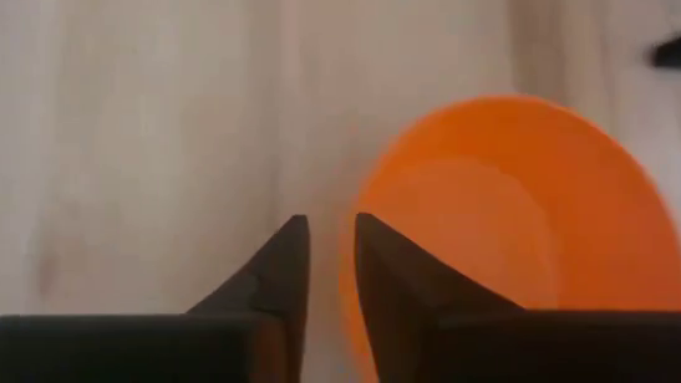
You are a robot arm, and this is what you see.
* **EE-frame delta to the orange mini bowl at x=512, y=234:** 7.8 cm to the right, then 3.0 cm down, then 4.9 cm forward
